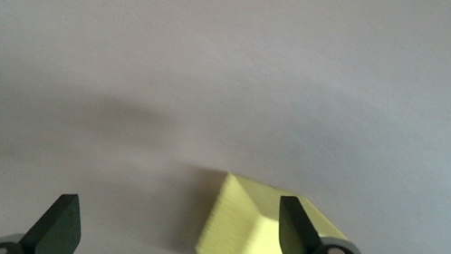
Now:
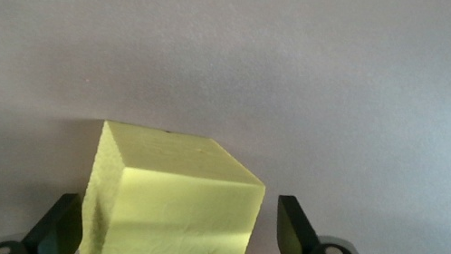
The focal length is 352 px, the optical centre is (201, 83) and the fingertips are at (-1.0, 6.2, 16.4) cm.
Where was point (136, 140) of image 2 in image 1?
[256, 194]
